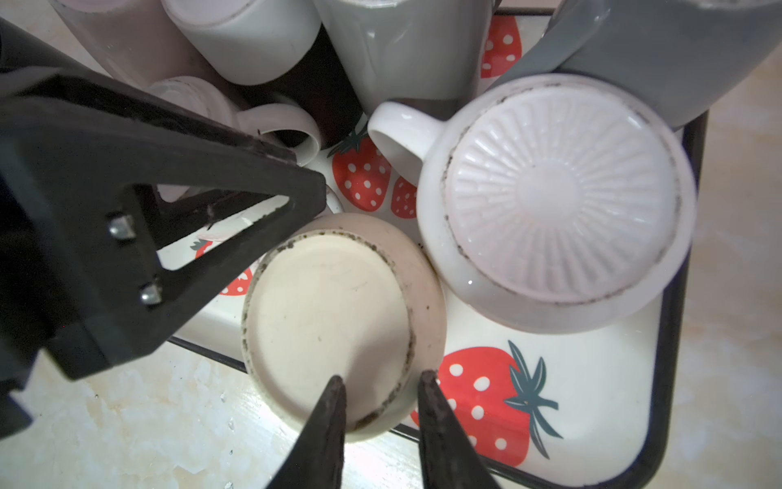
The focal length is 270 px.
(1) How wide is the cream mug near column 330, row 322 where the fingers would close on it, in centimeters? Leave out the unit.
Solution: 7.9
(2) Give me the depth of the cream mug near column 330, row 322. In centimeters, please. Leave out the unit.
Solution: 10.2
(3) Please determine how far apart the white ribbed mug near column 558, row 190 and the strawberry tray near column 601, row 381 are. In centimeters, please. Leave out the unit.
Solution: 13.1
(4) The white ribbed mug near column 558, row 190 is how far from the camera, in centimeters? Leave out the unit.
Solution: 9.4
